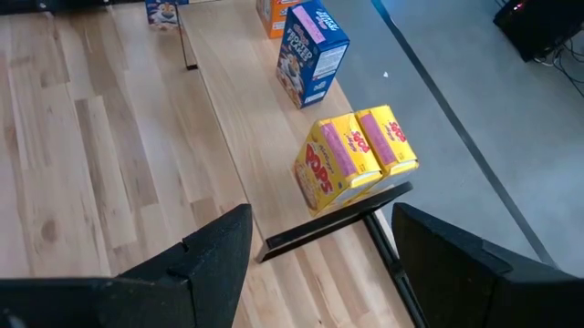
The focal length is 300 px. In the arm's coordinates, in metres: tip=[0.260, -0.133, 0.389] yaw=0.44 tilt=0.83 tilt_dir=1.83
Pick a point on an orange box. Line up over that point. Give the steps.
Orange box: at (275, 25)
Where the gripper would land: (255, 285)
Gap right in the image: about -0.005 m, ignoring height (the point only appears right of the landing spot because of the viewpoint)
Gap up in the image: about 0.360 m
Image right, in the arm's axes = (cos(yaw), sin(yaw)) = (cos(0.44), sin(0.44)) = (0.905, 0.426)
Image up, in the arm's axes = (-sin(yaw), cos(yaw)) = (-0.426, 0.905)
Move = gap right * image right + gap up * image up = -0.005 * (0.905, 0.426) + 0.360 * (-0.426, 0.905) = (-0.158, 0.324) m
Goal = tip + move = (0.260, -0.133) + (-0.158, 0.324) = (0.102, 0.191) m
Distance to move = sqrt((-0.158)^2 + 0.324^2) = 0.360 m
Lined up already (within 0.02 m)? 0.360 >= 0.02, so no
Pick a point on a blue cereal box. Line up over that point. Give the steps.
Blue cereal box: at (315, 40)
Where the gripper would land: (255, 285)
Gap right in the image: about 0.033 m
Gap up in the image: about 0.237 m
Image right, in the arm's axes = (cos(yaw), sin(yaw)) = (cos(0.44), sin(0.44)) = (0.905, 0.426)
Image up, in the arm's axes = (-sin(yaw), cos(yaw)) = (-0.426, 0.905)
Move = gap right * image right + gap up * image up = 0.033 * (0.905, 0.426) + 0.237 * (-0.426, 0.905) = (-0.071, 0.229) m
Goal = tip + move = (0.260, -0.133) + (-0.071, 0.229) = (0.189, 0.096) m
Distance to move = sqrt((-0.071)^2 + 0.229^2) = 0.240 m
Lined up already (within 0.02 m)? 0.240 >= 0.02, so no
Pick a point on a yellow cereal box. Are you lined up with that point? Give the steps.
Yellow cereal box: at (338, 169)
Where the gripper would land: (255, 285)
Gap right in the image: about 0.055 m
Gap up in the image: about 0.086 m
Image right, in the arm's axes = (cos(yaw), sin(yaw)) = (cos(0.44), sin(0.44)) = (0.905, 0.426)
Image up, in the arm's axes = (-sin(yaw), cos(yaw)) = (-0.426, 0.905)
Move = gap right * image right + gap up * image up = 0.055 * (0.905, 0.426) + 0.086 * (-0.426, 0.905) = (0.013, 0.101) m
Goal = tip + move = (0.260, -0.133) + (0.013, 0.101) = (0.273, -0.032) m
Distance to move = sqrt(0.013^2 + 0.101^2) = 0.102 m
Lined up (within 0.02 m)? 0.102 >= 0.02, so no
